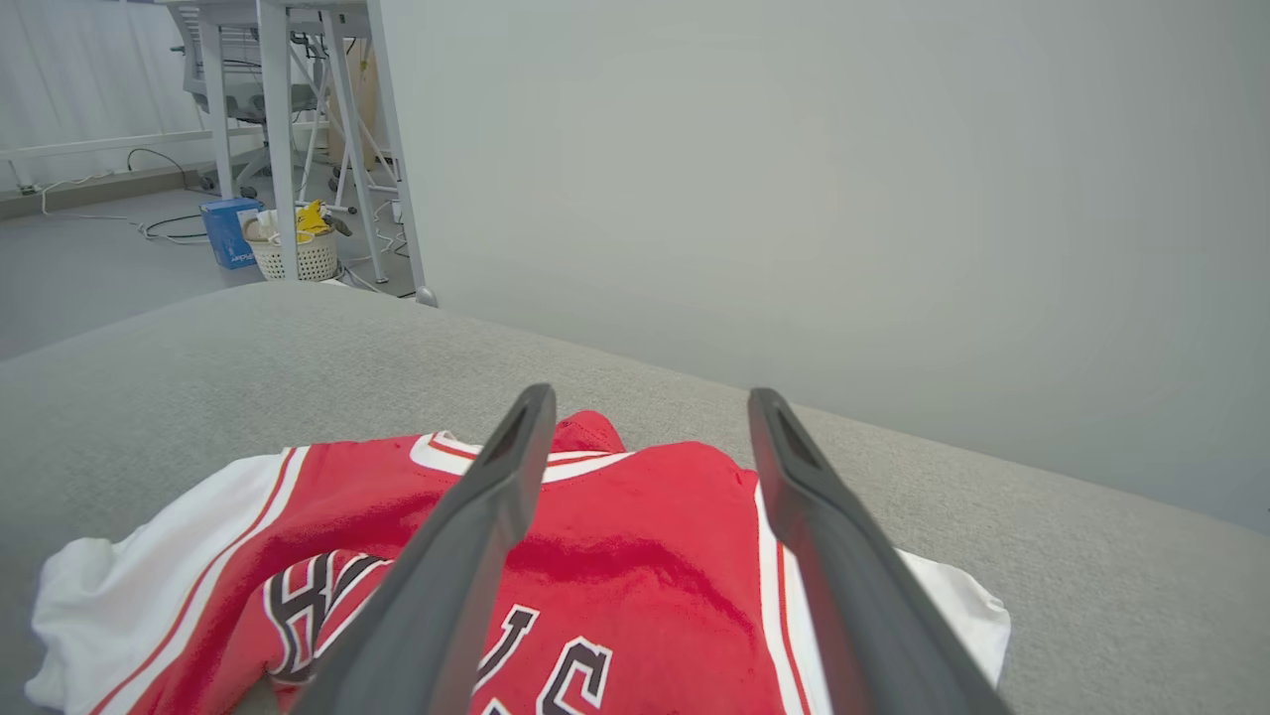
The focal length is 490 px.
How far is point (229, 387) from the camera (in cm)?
36.1
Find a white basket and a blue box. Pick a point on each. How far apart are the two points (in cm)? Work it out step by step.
White basket: pixel (315, 251), depth: about 142.1 cm
Blue box: pixel (231, 212), depth: about 149.2 cm
Offset in the image plane: about 35.4 cm
Depth offset = 149.2 - 142.1 = 7.1 cm
Straight-line distance = sqrt(offset in the image plane^2 + depth offset^2) = sqrt(35.4^2 + 7.1^2) = 36.1 cm
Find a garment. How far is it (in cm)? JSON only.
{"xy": [650, 622], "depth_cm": 19.2}
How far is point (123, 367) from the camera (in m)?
0.38
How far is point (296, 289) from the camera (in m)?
0.57
